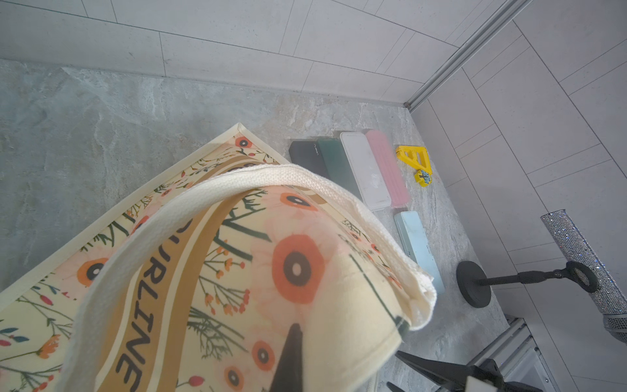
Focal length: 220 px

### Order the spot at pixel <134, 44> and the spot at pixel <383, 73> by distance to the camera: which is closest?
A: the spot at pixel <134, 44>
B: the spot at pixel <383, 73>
A: the spot at pixel <134, 44>

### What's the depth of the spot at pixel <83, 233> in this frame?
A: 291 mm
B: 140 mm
A: 291 mm

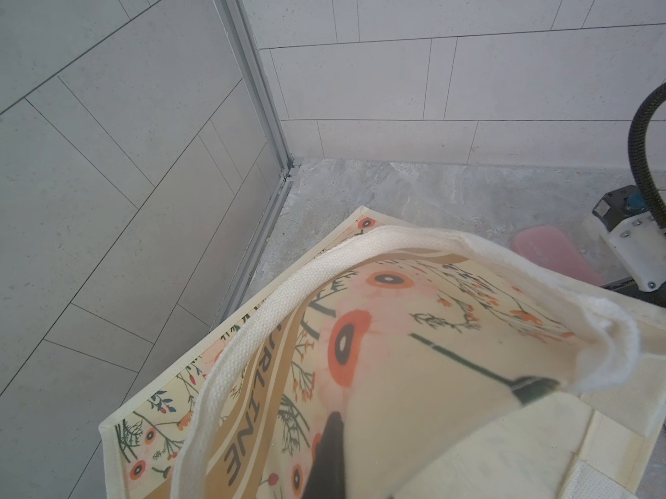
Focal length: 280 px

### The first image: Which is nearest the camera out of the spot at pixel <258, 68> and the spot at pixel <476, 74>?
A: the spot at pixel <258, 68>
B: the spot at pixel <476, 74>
A: the spot at pixel <258, 68>

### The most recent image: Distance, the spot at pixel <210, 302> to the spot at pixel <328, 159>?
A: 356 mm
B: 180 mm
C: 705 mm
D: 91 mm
A: 356 mm

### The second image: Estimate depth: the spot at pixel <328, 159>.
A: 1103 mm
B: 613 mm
B: 613 mm

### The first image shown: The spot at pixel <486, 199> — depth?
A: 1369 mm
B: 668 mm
B: 668 mm

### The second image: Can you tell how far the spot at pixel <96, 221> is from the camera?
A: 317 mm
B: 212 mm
A: 317 mm

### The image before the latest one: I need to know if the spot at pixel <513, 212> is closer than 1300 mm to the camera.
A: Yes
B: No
A: Yes

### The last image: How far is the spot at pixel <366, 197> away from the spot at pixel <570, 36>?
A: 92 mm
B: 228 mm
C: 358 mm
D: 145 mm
C: 358 mm

